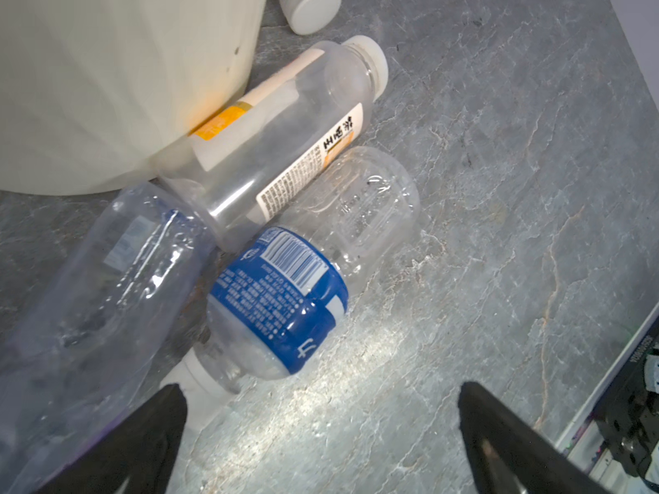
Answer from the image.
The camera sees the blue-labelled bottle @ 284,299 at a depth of 12.3 centimetres.
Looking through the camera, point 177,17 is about 7.9 centimetres away.
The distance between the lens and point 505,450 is 7.3 centimetres.
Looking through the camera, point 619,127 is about 35.5 centimetres away.
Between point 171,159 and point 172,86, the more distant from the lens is point 171,159.
